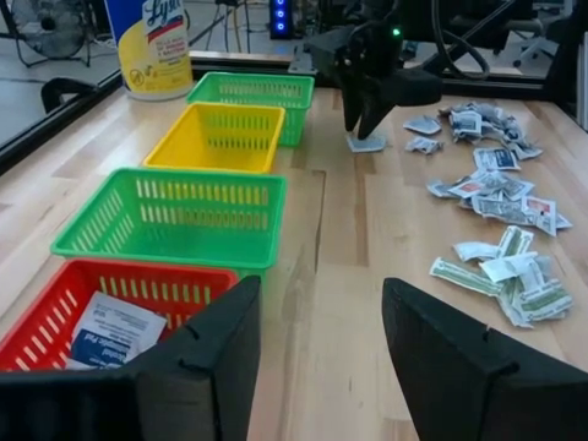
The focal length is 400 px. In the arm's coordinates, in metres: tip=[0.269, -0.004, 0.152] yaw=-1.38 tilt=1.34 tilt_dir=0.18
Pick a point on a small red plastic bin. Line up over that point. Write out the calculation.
Small red plastic bin: at (172, 289)
Going straight down, the gripper lands: below the picture
Offset right in the picture ≈ -0.082 m
Offset up in the picture ≈ 0.112 m
Picture right, in the arm's axes = (cos(yaw), sin(yaw)) = (cos(-1.38), sin(-1.38)) = (0.190, -0.982)
Picture up, in the arm's axes = (-sin(yaw), cos(yaw)) = (0.982, 0.190)
Move = offset right · picture right + offset up · picture up = -0.082 · (0.190, -0.982) + 0.112 · (0.982, 0.190) = (0.094, 0.102) m
New position = tip + move = (0.269, -0.004) + (0.094, 0.102) = (0.363, 0.098) m
Length of the move = √(0.094² + 0.102²) = 0.139 m
Lined up before the move (within 0.02 m)? 0.139 ≥ 0.02, so no
